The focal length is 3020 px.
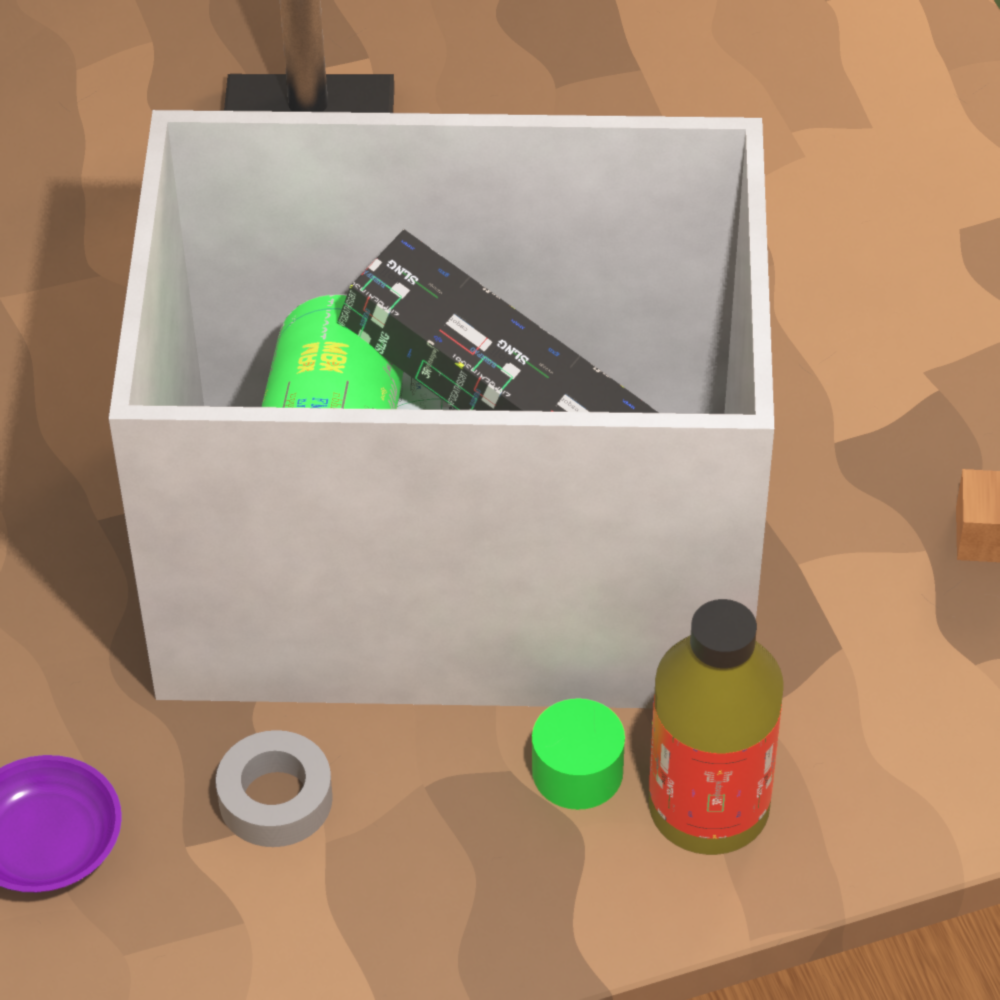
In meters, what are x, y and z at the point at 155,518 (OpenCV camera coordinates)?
(-0.162, 0.009, 1.421)

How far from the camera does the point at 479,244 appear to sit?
154.8 cm

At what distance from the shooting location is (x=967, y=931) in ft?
7.343

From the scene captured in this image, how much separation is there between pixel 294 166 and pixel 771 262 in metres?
0.338

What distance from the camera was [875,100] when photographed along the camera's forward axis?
1.807 metres

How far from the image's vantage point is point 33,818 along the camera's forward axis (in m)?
1.488

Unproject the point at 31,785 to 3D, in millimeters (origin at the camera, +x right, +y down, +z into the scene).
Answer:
(-232, 141, 1496)

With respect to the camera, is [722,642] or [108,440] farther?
[108,440]

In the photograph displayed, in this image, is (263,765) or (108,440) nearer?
(263,765)

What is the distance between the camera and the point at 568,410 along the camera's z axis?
1.474 metres

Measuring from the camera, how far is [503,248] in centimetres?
154.9

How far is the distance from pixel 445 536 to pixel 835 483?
0.285m

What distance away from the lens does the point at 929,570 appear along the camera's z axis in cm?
158.5

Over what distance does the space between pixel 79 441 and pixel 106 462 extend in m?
0.022

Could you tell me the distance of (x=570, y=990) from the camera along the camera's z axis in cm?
142.9

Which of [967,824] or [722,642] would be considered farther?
[967,824]

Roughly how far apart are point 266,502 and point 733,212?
0.293 metres

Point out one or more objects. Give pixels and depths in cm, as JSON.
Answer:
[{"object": "cylinder", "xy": [578, 754], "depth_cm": 147.7}]
